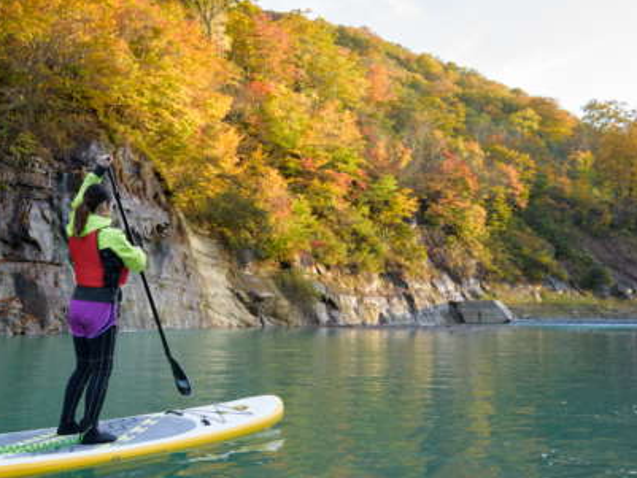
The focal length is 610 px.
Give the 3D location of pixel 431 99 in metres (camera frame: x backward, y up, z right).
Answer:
(-59.25, 13.44, 10.71)

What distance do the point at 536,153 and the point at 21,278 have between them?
180 ft

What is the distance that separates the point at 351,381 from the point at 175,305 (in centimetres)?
1479

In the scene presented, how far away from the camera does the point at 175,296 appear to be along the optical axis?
22.9m

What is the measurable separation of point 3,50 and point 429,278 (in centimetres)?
2577

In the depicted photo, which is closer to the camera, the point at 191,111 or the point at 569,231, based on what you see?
the point at 191,111

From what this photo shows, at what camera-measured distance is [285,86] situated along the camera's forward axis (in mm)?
35551

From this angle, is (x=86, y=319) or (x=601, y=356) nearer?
(x=86, y=319)

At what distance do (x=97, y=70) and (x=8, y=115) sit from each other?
3315 mm

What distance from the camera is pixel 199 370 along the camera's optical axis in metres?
10.3

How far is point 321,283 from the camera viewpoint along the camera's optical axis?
30105mm

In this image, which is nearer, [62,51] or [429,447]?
[429,447]

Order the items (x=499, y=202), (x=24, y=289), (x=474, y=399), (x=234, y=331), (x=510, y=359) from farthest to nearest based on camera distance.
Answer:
(x=499, y=202)
(x=234, y=331)
(x=24, y=289)
(x=510, y=359)
(x=474, y=399)

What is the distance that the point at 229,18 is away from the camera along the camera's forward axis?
37354 mm

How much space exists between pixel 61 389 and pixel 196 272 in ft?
55.8

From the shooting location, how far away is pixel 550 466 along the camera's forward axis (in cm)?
481

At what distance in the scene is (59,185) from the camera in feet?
64.9

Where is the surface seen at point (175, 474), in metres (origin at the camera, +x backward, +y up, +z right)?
(-4.39, -1.71, -1.04)

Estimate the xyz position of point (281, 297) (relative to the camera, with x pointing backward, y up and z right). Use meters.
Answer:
(-27.83, -2.68, -1.71)

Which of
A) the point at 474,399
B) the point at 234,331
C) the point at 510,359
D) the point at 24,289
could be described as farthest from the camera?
the point at 234,331

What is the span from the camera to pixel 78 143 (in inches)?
823

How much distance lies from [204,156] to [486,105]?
55624 millimetres

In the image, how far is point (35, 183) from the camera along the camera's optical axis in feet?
62.8
